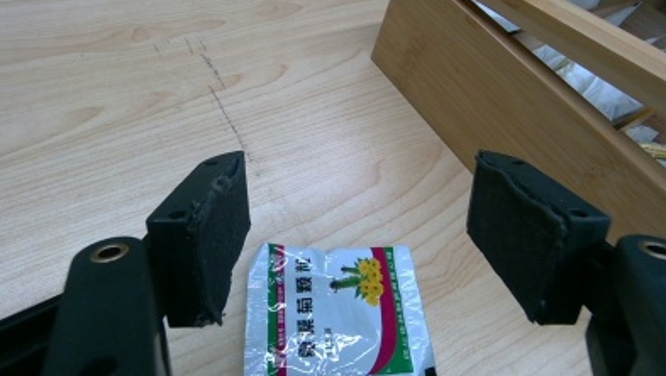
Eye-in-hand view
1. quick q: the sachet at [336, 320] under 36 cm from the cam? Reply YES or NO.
YES
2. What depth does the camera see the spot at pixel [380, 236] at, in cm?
The depth is 19.5 cm.
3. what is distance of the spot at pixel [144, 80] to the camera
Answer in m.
About 0.223 m from the camera.
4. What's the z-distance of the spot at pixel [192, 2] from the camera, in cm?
It's 27.1 cm away.
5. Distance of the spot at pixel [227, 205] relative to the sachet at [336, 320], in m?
Somewhere around 0.090 m.
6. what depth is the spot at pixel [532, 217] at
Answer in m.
Depth: 0.079 m.
